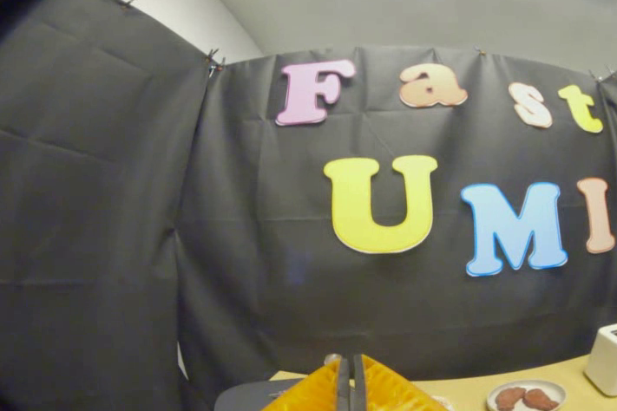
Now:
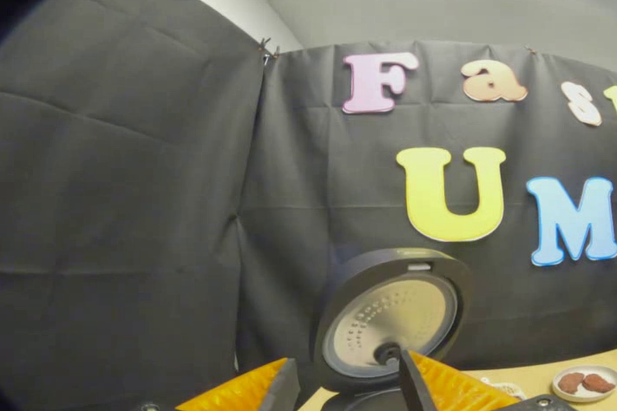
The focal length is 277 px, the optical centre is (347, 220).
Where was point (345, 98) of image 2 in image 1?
[279, 110]
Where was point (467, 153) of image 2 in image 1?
[396, 162]
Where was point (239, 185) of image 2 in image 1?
[178, 199]
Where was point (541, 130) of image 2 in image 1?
[482, 135]
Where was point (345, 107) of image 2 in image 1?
[278, 120]
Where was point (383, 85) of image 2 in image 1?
[318, 95]
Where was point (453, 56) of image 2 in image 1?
[394, 61]
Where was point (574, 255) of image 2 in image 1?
[515, 264]
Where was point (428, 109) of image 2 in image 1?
[360, 118]
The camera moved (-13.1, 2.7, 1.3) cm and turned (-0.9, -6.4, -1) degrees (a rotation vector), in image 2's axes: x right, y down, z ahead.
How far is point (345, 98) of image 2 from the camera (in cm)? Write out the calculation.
In image 1: (279, 110)
Lens distortion: too large to triangulate
Depth by eye ~ 91.8 cm
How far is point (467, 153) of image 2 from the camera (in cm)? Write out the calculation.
In image 1: (396, 162)
Lens distortion: too large to triangulate
Depth by eye ~ 79.1 cm
